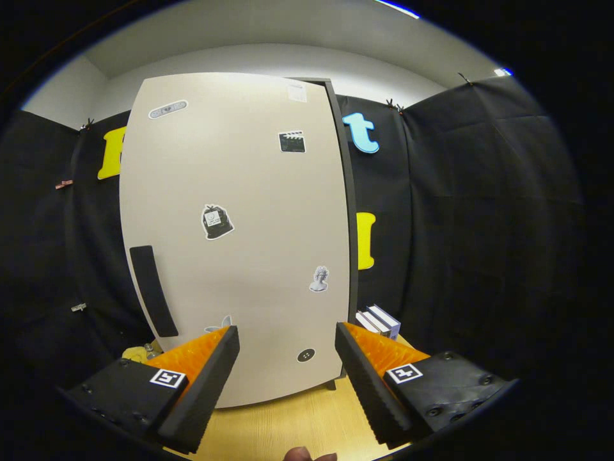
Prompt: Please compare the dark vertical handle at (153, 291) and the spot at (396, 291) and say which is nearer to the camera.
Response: The dark vertical handle at (153, 291), I think.

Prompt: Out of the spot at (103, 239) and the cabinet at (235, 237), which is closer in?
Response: The cabinet at (235, 237) is closer to the camera.

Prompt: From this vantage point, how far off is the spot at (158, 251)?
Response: Roughly 0.202m.

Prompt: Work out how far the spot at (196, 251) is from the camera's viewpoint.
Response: Roughly 0.226m.

